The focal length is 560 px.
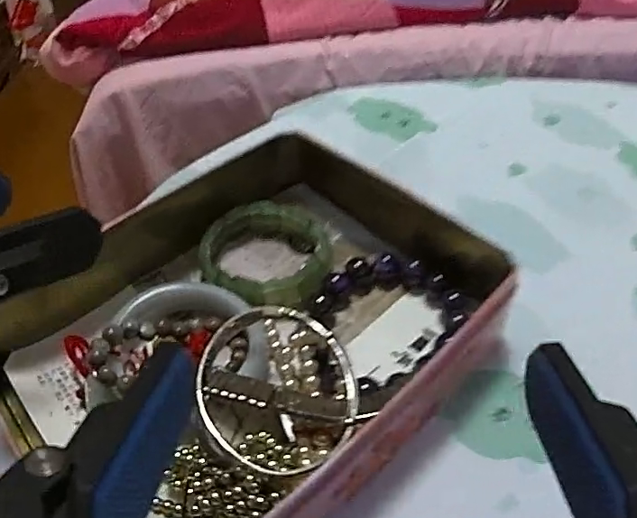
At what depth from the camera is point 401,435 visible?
0.200 m

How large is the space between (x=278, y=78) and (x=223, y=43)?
11.0 centimetres

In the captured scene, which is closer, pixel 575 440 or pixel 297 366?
pixel 575 440

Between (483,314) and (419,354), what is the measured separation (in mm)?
49

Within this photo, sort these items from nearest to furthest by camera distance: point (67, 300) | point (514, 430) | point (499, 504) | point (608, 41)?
point (499, 504) → point (514, 430) → point (67, 300) → point (608, 41)

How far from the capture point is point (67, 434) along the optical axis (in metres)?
0.211

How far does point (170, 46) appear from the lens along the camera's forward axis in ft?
2.684

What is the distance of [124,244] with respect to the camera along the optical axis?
253 millimetres

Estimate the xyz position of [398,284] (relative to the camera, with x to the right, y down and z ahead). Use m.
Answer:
(0.039, 0.013, 0.271)

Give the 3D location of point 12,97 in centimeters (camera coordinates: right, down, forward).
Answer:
(-123.7, -61.0, 190.3)

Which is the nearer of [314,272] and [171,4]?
[314,272]

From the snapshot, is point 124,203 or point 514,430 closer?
point 514,430

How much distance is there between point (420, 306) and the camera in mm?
260

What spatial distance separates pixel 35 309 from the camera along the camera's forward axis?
231 mm

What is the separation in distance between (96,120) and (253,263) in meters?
0.667

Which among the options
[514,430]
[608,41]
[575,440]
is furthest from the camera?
[608,41]

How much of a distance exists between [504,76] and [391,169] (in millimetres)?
602

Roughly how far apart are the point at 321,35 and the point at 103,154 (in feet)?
1.330

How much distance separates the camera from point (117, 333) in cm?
22.3

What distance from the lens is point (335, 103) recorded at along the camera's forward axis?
15.18 inches

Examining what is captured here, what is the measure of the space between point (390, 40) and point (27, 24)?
238.9cm

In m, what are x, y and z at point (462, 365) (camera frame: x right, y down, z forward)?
(0.058, 0.044, 0.216)

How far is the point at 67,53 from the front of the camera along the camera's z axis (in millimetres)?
831
